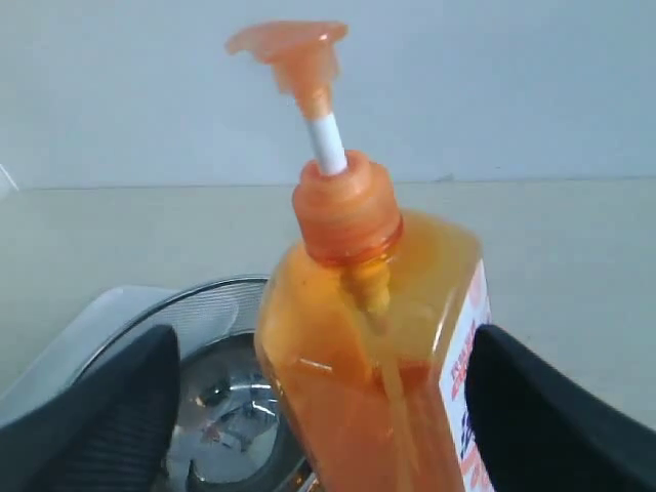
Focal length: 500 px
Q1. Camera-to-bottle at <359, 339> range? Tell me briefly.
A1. 16.7 centimetres, roughly.

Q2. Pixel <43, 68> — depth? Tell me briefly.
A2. 71.4 centimetres.

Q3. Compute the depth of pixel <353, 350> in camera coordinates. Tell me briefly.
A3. Close to 16.8 centimetres.

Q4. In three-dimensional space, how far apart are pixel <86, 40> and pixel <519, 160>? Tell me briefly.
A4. Around 54.6 centimetres, point to point.

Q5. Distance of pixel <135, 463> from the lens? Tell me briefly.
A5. Pixel <135, 463> sits about 8.4 centimetres away.

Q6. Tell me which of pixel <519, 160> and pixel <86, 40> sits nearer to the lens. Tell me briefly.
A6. Pixel <519, 160> sits closer.

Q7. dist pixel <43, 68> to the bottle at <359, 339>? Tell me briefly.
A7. Close to 72.9 centimetres.

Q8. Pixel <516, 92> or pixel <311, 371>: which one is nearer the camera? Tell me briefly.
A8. Pixel <311, 371> is closer.

